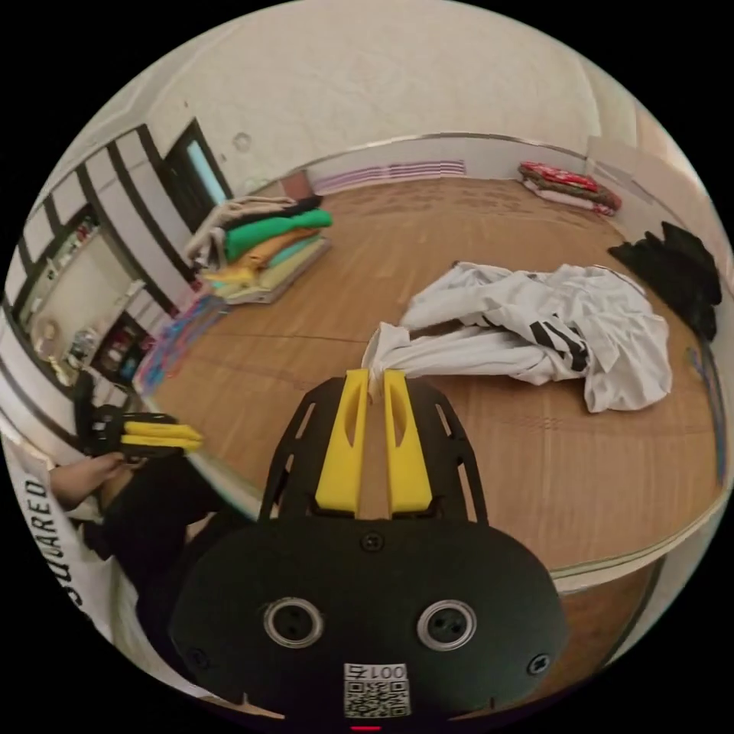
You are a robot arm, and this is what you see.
Quick one: how much further out is the spot at pixel (280, 189) than the spot at pixel (393, 287) (mm)? Just the number.
Answer:
786
Quick one: how much further out is the spot at pixel (448, 194) than the spot at pixel (316, 495) (mm)? Just the number.
Answer:
812
Quick one: how much further out is the spot at pixel (411, 278) than the spot at pixel (427, 466) (mm)? Just the number.
Answer:
395
Compute the norm of the vector from the spot at pixel (427, 493) to the spot at pixel (411, 278). Use mm. Just the number.
Answer:
485
Distance of the spot at pixel (427, 493) from the lens (mm)? Just the number.
Answer:
60
